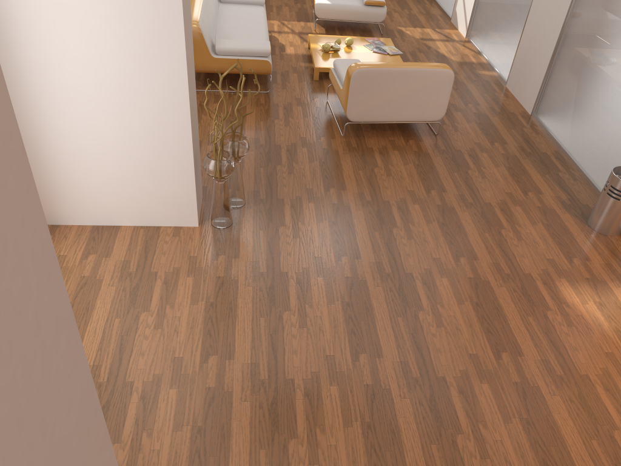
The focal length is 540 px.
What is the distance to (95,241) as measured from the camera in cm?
347

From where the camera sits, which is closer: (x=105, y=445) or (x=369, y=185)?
(x=105, y=445)

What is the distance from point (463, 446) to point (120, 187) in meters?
2.49

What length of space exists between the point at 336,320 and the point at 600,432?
1.44m

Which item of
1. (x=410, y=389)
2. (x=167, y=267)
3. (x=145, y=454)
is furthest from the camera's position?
(x=167, y=267)

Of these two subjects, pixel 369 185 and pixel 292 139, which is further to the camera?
pixel 292 139

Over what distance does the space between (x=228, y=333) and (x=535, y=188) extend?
283 centimetres

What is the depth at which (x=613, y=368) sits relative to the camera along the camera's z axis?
297 centimetres

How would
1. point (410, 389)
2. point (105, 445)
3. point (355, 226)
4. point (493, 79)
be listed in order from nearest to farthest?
point (105, 445)
point (410, 389)
point (355, 226)
point (493, 79)

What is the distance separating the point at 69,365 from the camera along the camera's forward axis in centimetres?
114

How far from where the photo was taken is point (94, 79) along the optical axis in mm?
2978

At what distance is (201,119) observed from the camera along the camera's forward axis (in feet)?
16.0

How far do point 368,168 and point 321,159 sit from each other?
40 cm

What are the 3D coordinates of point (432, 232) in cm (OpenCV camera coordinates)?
(86, 0, 381)

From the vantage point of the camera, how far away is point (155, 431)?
97.6 inches

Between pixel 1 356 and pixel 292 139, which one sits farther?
pixel 292 139

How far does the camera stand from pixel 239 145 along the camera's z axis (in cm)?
353

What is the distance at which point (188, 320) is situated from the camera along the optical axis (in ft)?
9.89

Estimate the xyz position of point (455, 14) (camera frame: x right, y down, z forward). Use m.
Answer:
(2.04, -3.08, 7.58)

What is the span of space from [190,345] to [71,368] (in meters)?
1.76

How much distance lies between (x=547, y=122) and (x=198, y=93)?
11.1 feet

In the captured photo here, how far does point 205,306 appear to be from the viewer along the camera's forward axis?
3.10 meters

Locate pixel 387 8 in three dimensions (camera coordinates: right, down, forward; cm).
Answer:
(115, -335, 802)
